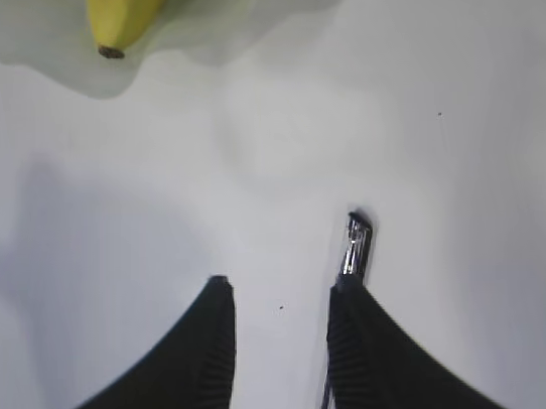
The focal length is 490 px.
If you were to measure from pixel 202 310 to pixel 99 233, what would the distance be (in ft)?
0.770

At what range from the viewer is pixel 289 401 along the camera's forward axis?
0.915 ft

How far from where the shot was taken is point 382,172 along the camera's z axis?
9.44 inches

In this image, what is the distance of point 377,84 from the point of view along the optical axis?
0.772ft

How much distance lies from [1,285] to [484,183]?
0.322 metres

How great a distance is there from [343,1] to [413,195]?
0.328 feet

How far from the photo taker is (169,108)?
28.0 centimetres

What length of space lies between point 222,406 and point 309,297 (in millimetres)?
165

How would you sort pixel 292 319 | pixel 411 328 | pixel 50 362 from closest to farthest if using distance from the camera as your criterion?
1. pixel 411 328
2. pixel 292 319
3. pixel 50 362

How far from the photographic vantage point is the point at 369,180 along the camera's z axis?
0.796 feet

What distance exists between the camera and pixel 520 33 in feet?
0.689

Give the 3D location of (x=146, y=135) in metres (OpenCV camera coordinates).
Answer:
(-0.074, -0.040, 0.289)

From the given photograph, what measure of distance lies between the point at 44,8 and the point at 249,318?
8.11 inches

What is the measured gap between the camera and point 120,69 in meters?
0.241

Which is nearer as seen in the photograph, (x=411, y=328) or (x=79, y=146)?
(x=411, y=328)

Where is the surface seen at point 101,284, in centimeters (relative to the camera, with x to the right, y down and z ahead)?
(-10.9, 5.1, 32.0)

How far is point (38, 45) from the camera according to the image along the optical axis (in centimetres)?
26.9

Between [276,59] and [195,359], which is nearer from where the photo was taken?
[195,359]

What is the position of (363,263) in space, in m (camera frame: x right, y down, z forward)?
(0.045, 0.029, 0.246)

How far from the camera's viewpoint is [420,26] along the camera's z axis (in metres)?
0.225

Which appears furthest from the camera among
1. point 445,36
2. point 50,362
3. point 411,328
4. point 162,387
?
point 50,362

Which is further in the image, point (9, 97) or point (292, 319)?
point (9, 97)

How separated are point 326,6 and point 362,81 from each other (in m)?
0.041
